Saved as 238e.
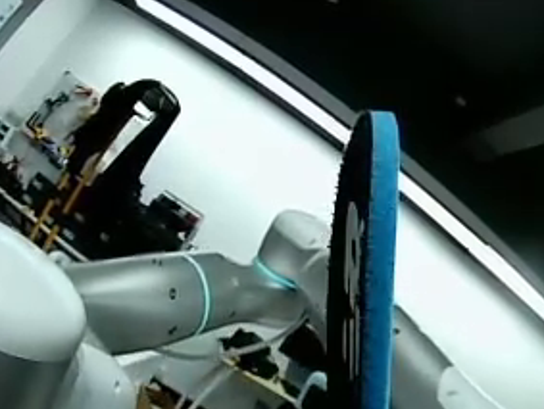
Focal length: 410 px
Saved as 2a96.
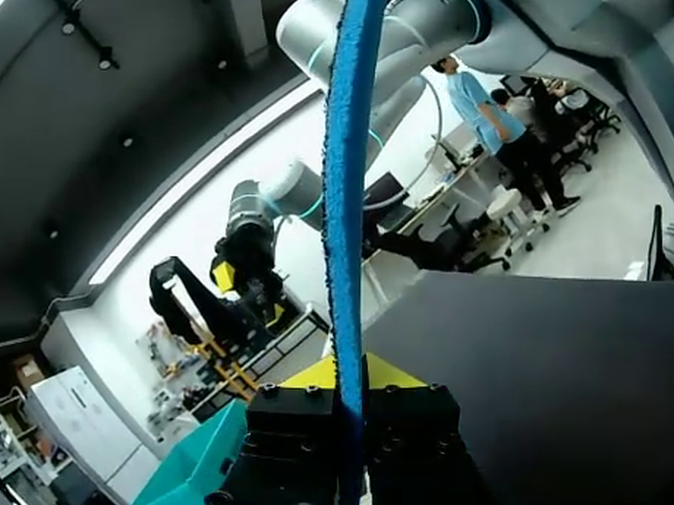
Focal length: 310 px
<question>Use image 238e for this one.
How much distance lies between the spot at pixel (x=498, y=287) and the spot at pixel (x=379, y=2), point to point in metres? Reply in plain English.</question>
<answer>Approximately 2.76 m.</answer>
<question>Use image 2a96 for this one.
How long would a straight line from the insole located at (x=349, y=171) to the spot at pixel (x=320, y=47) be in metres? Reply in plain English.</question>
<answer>Roughly 0.35 m in a straight line.</answer>
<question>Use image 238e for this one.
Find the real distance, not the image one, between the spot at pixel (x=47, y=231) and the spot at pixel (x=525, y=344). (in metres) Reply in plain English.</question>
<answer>My estimate is 4.31 m.</answer>
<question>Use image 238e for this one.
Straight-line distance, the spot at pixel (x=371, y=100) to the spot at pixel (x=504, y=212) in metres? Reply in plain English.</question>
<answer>Around 1.45 m.</answer>
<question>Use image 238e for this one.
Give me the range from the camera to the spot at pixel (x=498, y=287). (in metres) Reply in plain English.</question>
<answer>Approximately 3.34 m.</answer>
